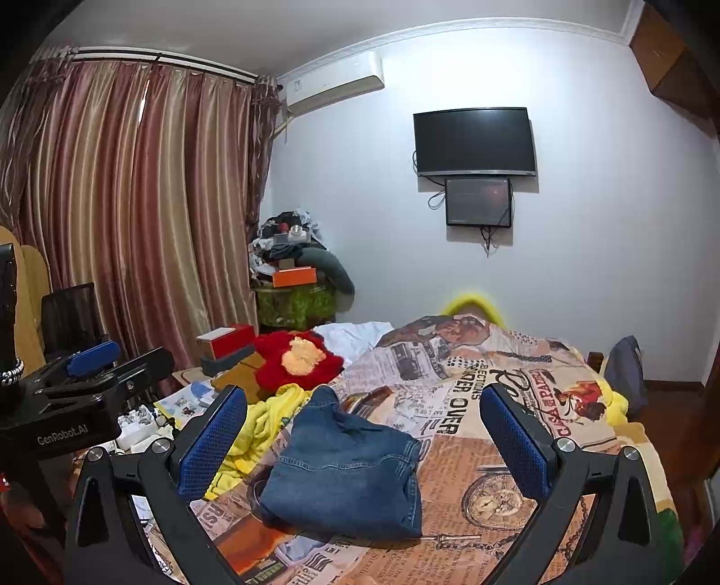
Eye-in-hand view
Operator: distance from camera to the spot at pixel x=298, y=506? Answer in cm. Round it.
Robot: about 31cm
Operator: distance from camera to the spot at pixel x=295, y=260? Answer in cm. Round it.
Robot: about 181cm
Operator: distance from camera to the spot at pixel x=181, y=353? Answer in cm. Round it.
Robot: about 151cm
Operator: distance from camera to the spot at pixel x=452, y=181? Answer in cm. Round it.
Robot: about 150cm
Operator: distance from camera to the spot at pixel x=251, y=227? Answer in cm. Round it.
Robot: about 219cm
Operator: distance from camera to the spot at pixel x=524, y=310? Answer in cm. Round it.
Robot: about 153cm
